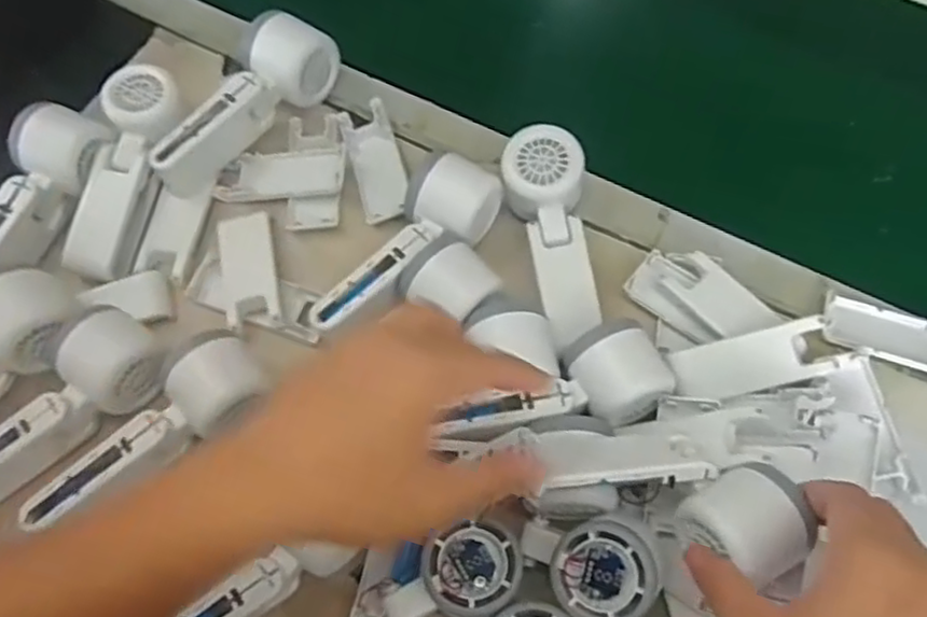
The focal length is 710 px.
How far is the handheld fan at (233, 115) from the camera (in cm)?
54.3
